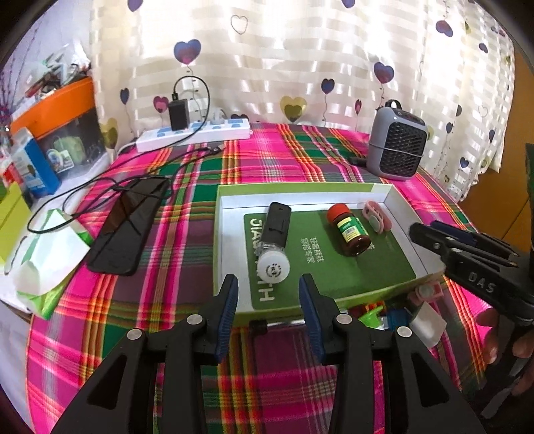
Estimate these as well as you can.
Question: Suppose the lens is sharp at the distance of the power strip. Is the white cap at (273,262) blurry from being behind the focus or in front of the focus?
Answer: in front of the focus

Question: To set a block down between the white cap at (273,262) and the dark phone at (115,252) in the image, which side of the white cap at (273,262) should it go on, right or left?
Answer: left

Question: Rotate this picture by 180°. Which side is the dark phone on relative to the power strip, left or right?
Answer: right

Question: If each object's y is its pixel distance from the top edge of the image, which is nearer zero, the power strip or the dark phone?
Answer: the power strip

